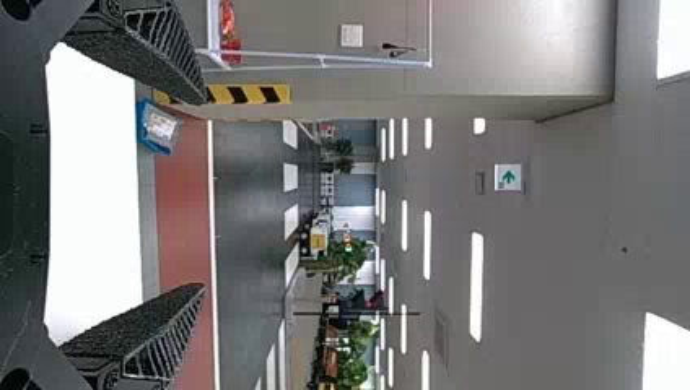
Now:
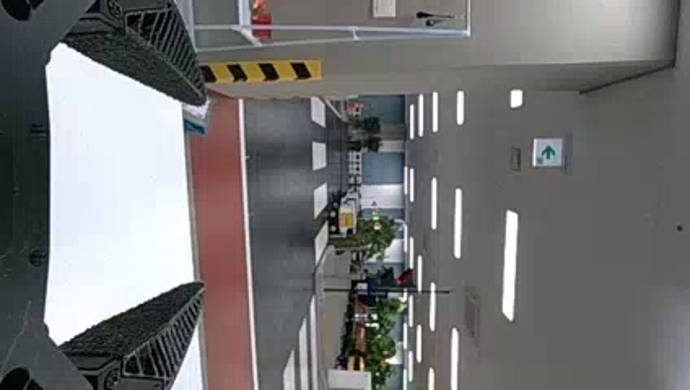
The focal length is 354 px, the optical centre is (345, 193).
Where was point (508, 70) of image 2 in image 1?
[467, 100]
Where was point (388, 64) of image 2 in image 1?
[354, 91]
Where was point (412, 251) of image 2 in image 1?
[383, 272]
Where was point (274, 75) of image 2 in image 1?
[243, 98]
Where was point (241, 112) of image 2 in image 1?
[210, 133]
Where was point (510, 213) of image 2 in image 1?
[475, 235]
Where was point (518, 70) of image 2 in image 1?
[476, 100]
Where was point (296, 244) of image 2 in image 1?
[265, 267]
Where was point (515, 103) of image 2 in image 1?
[478, 130]
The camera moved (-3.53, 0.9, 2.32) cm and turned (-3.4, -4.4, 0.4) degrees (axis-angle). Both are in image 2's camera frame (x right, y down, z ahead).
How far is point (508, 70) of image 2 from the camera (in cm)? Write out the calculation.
Same point in image 1: (467, 100)
Lens distortion: small
With the camera's turn undone = (467, 100) rotated by (3.4, 4.4, -0.4) degrees = (500, 73)
Disparity in x = 500 - 508 = -8 px, too small to triangulate
Depth: about 204.9 cm
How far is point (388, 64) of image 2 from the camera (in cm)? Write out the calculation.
Same point in image 1: (354, 91)
Lens distortion: small
With the camera's turn undone = (354, 91) rotated by (3.4, 4.4, -0.4) degrees = (381, 67)
Disparity in x = 381 - 388 = -7 px, too small to triangulate
Depth: about 197.3 cm
